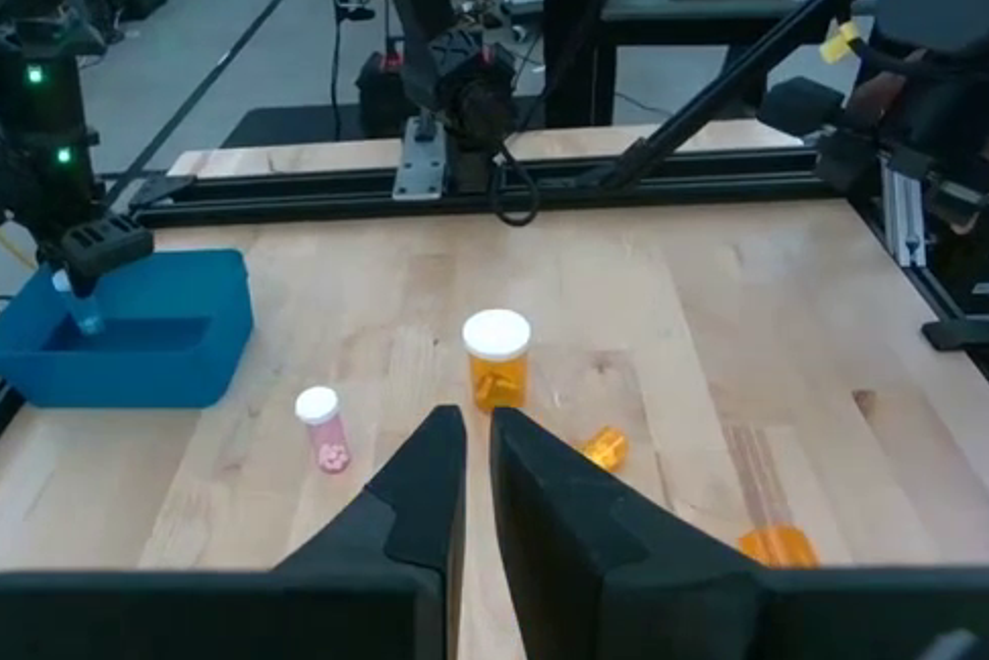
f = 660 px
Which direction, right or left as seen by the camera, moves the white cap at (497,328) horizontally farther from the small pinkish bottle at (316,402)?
Right
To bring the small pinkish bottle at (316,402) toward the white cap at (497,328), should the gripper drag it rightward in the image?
Yes
